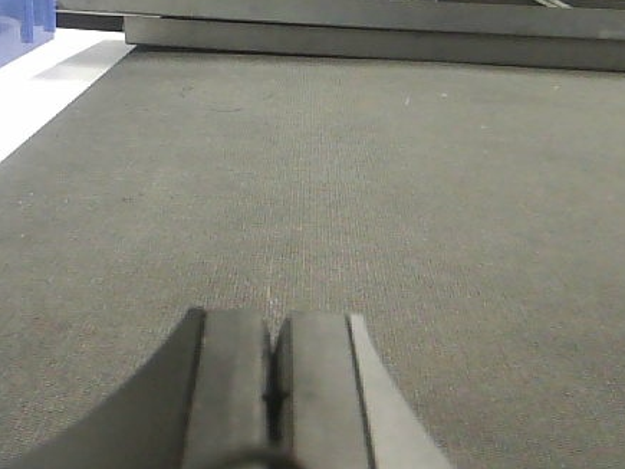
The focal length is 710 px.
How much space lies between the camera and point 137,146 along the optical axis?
2.101 feet

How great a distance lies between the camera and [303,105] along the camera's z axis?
30.92 inches

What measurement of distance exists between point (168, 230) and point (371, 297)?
0.499ft

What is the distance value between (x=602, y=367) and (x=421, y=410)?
106 mm

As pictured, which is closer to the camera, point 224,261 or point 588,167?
point 224,261

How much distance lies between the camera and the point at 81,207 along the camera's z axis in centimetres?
51.2

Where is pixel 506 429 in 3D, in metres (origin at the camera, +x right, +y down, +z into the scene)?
(0.085, 0.085, 0.326)

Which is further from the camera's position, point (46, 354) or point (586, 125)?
point (586, 125)

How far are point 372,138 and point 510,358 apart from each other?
1.179ft

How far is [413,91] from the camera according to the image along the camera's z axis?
861mm

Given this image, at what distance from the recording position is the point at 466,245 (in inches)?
19.45

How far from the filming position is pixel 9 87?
0.884 metres

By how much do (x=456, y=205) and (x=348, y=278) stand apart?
0.153 m

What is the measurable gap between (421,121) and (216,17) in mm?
363

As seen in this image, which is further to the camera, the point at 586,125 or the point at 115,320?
the point at 586,125

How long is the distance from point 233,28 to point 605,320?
2.292 feet

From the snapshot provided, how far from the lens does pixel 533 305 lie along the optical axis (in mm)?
426

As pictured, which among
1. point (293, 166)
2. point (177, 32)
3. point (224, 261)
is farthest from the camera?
point (177, 32)

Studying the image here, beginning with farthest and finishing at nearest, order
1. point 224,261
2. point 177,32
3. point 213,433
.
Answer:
point 177,32 → point 224,261 → point 213,433

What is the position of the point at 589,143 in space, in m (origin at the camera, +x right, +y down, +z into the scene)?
(0.270, -0.090, 0.723)

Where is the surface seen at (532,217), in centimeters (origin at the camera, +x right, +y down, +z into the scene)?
(16.2, -1.3, 54.4)

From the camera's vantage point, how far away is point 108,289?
0.408 m

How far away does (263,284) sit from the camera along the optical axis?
42.7cm
